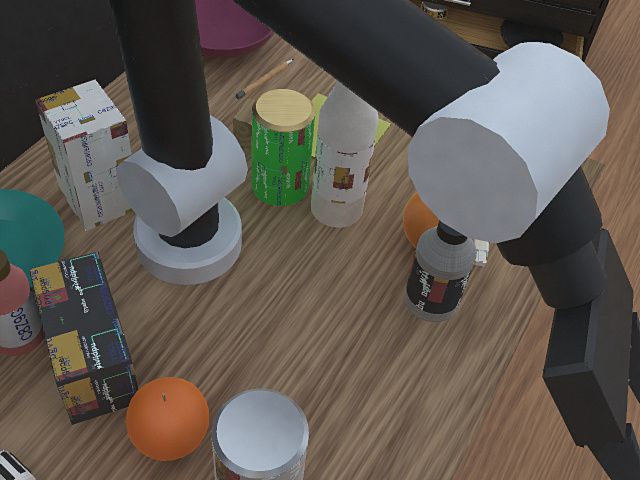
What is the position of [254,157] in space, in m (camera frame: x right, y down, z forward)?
(-0.071, -0.089, 0.843)

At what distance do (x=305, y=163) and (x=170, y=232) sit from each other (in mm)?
180

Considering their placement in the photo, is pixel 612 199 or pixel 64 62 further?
pixel 612 199

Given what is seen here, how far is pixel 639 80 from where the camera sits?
251.2cm

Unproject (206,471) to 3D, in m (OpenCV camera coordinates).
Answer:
(-0.099, 0.202, 0.680)

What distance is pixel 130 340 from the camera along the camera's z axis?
2.487ft

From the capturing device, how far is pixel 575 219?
0.459m

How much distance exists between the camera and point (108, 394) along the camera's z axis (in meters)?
0.684

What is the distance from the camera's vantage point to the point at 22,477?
643mm

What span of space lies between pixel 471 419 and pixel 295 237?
0.272 meters

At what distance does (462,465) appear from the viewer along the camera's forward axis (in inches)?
64.11

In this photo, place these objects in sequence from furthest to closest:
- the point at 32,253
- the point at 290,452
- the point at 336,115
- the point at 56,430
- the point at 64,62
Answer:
1. the point at 64,62
2. the point at 32,253
3. the point at 336,115
4. the point at 56,430
5. the point at 290,452

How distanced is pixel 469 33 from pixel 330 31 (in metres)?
2.081

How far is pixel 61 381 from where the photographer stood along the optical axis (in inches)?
25.21

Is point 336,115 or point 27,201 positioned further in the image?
point 27,201

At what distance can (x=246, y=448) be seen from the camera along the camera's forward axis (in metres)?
0.580

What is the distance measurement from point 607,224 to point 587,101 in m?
1.760
